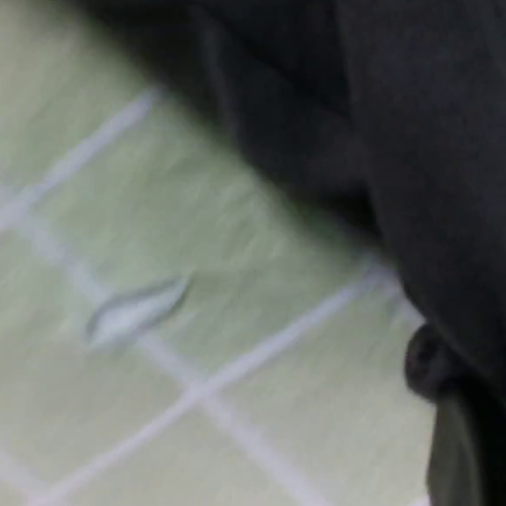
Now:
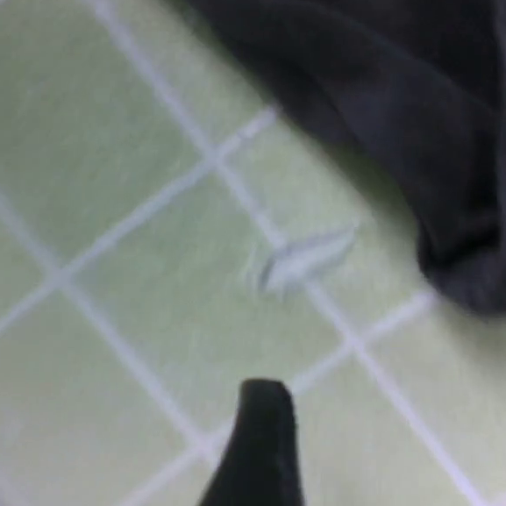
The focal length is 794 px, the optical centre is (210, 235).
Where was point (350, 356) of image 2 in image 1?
[195, 404]
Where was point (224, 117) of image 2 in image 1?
[19, 161]
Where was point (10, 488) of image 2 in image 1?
out of view
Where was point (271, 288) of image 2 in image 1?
[99, 341]
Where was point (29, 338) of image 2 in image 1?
out of view
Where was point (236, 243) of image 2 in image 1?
[52, 297]
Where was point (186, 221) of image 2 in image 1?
out of view
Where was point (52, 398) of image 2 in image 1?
out of view
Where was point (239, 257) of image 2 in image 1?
[58, 311]
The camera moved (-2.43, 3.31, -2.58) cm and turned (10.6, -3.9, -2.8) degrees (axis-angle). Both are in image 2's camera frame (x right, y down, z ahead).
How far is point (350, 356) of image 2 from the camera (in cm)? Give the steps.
Same point in image 1: (195, 404)
Lens distortion: small
With the camera's turn undone = (195, 404) rotated by (-10.6, 3.9, 2.8) degrees = (237, 566)
Disparity in y = 566 - 356 = 210 px
Pixels from centre = 566 - 235 = 331 px
Depth = (focal length × move down - pixels from centre × move ahead) / disparity = (794 × 3.31 - 331 × (-2.58)) / 210 = (2628.14 - (-853.98)) / 210 = 3482.12 / 210 = 16.6 cm
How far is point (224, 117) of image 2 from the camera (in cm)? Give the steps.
Same point in image 1: (19, 161)
Lens distortion: small
With the camera's turn undone = (19, 161) rotated by (-10.6, 3.9, 2.8) degrees = (76, 301)
Disparity in y = 301 - 117 = 184 px
Pixels from centre = 301 - 235 = 66 px
Depth = (focal length × move down - pixels from centre × move ahead) / disparity = (794 × 3.31 - 66 × (-2.58)) / 184 = (2628.14 - (-170.28)) / 184 = 2798.42 / 184 = 15.2 cm
